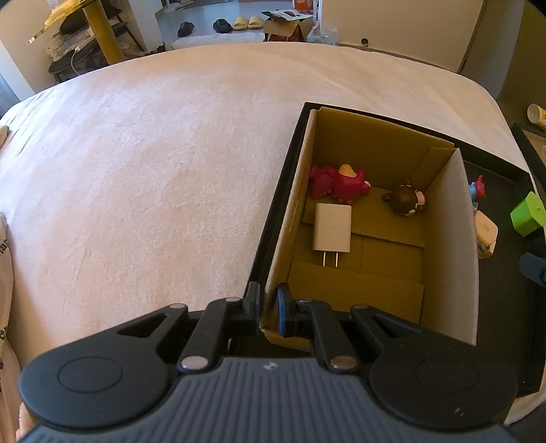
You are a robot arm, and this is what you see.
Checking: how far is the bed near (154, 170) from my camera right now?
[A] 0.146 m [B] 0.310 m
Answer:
[B] 0.310 m
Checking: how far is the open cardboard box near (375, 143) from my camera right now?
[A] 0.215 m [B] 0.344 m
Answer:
[A] 0.215 m
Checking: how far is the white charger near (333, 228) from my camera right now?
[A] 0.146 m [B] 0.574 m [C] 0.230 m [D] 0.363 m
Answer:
[C] 0.230 m
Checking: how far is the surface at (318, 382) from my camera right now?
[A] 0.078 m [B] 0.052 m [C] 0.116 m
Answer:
[B] 0.052 m
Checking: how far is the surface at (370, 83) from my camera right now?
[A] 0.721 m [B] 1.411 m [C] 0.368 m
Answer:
[C] 0.368 m
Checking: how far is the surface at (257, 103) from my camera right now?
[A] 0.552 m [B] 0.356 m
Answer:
[B] 0.356 m
